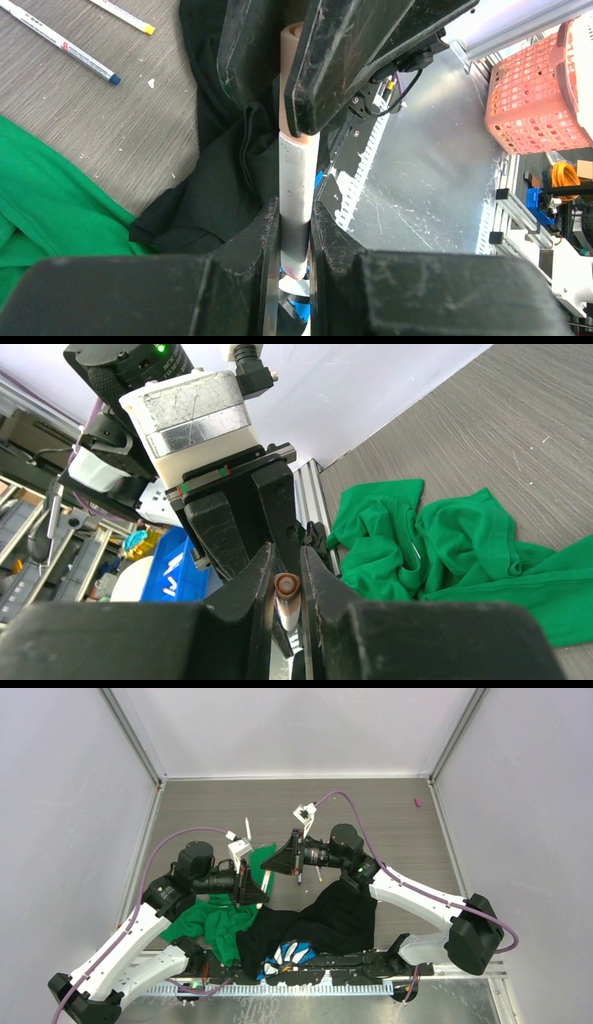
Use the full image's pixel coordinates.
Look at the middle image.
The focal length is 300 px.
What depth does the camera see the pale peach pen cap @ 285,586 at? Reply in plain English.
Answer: From the viewpoint of this photo, the pale peach pen cap @ 285,586 is 12.6cm away.
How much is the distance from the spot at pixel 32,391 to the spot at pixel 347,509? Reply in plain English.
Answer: The direct distance between the spot at pixel 32,391 and the spot at pixel 347,509 works out to 65.1cm.
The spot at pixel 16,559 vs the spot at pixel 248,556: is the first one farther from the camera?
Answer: Yes.
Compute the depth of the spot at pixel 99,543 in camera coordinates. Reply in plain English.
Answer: In this image, the depth of the spot at pixel 99,543 is roughly 411.9cm.
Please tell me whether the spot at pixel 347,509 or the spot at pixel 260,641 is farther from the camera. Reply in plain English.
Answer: Ranking the spot at pixel 347,509 and the spot at pixel 260,641 by depth, the farther comes out as the spot at pixel 347,509.
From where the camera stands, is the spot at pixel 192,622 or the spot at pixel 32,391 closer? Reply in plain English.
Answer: Out of the spot at pixel 192,622 and the spot at pixel 32,391, closest to the camera is the spot at pixel 192,622.
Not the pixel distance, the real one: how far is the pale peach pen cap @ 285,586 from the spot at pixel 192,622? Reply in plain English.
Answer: The pale peach pen cap @ 285,586 and the spot at pixel 192,622 sit about 9.2cm from each other.
